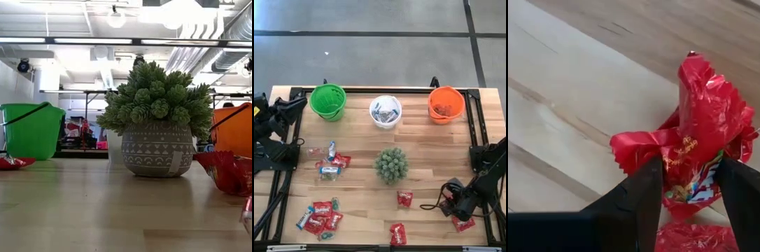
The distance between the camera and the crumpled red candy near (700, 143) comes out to 87 millimetres.
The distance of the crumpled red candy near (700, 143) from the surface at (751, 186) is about 25 millimetres.
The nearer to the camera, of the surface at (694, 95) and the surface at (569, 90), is the surface at (694, 95).
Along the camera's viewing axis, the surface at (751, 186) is 68 millimetres out.
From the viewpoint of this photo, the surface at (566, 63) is 117 millimetres away.
